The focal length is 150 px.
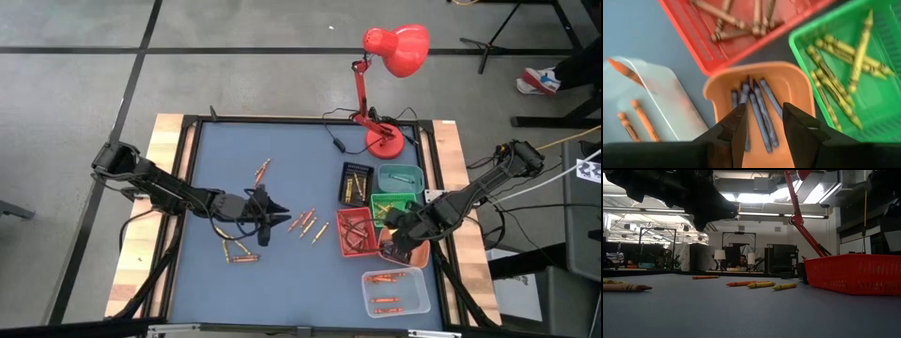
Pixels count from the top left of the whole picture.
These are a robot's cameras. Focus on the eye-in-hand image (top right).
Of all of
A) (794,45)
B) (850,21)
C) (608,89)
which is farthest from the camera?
(608,89)

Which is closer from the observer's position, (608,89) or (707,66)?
(707,66)

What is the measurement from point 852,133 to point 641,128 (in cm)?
29.0

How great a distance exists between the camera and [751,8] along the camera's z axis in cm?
19.1

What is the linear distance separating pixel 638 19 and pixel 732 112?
0.736 ft

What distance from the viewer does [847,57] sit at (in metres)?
0.18

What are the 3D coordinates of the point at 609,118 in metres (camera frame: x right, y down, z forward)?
(-0.209, 0.050, 0.225)

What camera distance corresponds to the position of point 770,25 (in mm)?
180

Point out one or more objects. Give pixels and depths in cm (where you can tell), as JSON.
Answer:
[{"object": "orange tray", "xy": [788, 79]}, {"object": "blue crayons", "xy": [760, 110], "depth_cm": 20.1}]

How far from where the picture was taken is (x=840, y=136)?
6.0 cm

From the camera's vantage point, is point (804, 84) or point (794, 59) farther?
point (794, 59)

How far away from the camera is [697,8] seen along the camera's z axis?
195mm

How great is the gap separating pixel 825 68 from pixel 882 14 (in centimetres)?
7.6

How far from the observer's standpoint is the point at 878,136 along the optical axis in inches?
6.69

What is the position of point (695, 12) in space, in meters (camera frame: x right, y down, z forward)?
(-0.071, -0.090, 0.194)

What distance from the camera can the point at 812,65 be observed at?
191 millimetres

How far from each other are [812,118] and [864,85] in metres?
0.15

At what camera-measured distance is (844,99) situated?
18.6 centimetres
